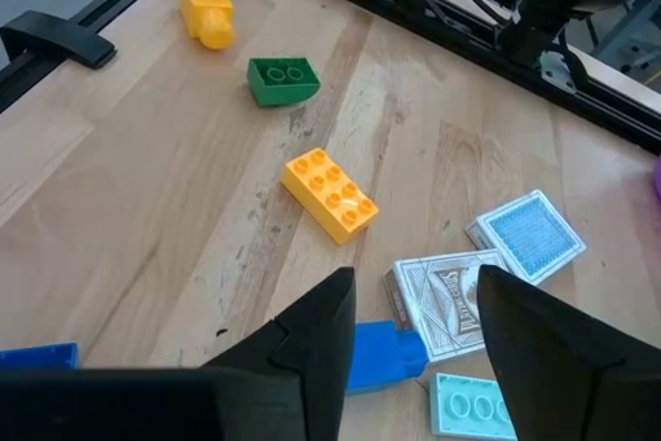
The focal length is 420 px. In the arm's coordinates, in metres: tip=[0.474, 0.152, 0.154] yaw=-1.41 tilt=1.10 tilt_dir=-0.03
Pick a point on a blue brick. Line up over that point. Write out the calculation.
Blue brick: pixel (383, 354)
Where the gripper would land: (296, 418)
Error right in the image ≈ 0.036 m
Error up in the image ≈ 0.028 m
Image right, in the arm's axes = (cos(yaw), sin(yaw)) = (cos(-1.41), sin(-1.41)) = (0.160, -0.987)
Image up, in the arm's axes = (-sin(yaw), cos(yaw)) = (0.987, 0.160)
Move = error right × image right + error up × image up = 0.036 × (0.160, -0.987) + 0.028 × (0.987, 0.160) = (0.033, -0.031) m
Goal = tip + move = (0.474, 0.152) + (0.033, -0.031) = (0.507, 0.121) m
Distance to move = √(0.033² + (-0.031)²) = 0.045 m
Lined up before the move (within 0.02 m)? 0.045 ≥ 0.02, so no
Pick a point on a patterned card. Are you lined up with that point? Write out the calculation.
Patterned card: pixel (444, 307)
Where the gripper would land: (296, 418)
Error right in the image ≈ 0.081 m
Error up in the image ≈ 0.068 m
Image right, in the arm's axes = (cos(yaw), sin(yaw)) = (cos(-1.41), sin(-1.41)) = (0.160, -0.987)
Image up, in the arm's axes = (-sin(yaw), cos(yaw)) = (0.987, 0.160)
Move = error right × image right + error up × image up = 0.081 × (0.160, -0.987) + 0.068 × (0.987, 0.160) = (0.080, -0.069) m
Goal = tip + move = (0.474, 0.152) + (0.080, -0.069) = (0.554, 0.083) m
Distance to move = √(0.080² + (-0.069)²) = 0.106 m
Lined up (within 0.02 m)? 0.106 ≥ 0.02, so no
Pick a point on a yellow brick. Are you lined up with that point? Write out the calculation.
Yellow brick: pixel (330, 197)
Where the gripper would land: (296, 418)
Error right in the image ≈ -0.001 m
Error up in the image ≈ 0.125 m
Image right, in the arm's axes = (cos(yaw), sin(yaw)) = (cos(-1.41), sin(-1.41)) = (0.160, -0.987)
Image up, in the arm's axes = (-sin(yaw), cos(yaw)) = (0.987, 0.160)
Move = error right × image right + error up × image up = -0.001 × (0.160, -0.987) + 0.125 × (0.987, 0.160) = (0.123, 0.021) m
Goal = tip + move = (0.474, 0.152) + (0.123, 0.021) = (0.597, 0.173) m
Distance to move = √(0.123² + 0.021²) = 0.125 m
Lined up (within 0.02 m)? 0.125 ≥ 0.02, so no
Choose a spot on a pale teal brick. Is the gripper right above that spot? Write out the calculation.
Pale teal brick: pixel (474, 405)
Where the gripper would land: (296, 418)
Error right in the image ≈ 0.101 m
Error up in the image ≈ 0.014 m
Image right, in the arm's axes = (cos(yaw), sin(yaw)) = (cos(-1.41), sin(-1.41)) = (0.160, -0.987)
Image up, in the arm's axes = (-sin(yaw), cos(yaw)) = (0.987, 0.160)
Move = error right × image right + error up × image up = 0.101 × (0.160, -0.987) + 0.014 × (0.987, 0.160) = (0.030, -0.097) m
Goal = tip + move = (0.474, 0.152) + (0.030, -0.097) = (0.504, 0.055) m
Distance to move = √(0.030² + (-0.097)²) = 0.102 m
Lined up (within 0.02 m)? 0.102 ≥ 0.02, so no
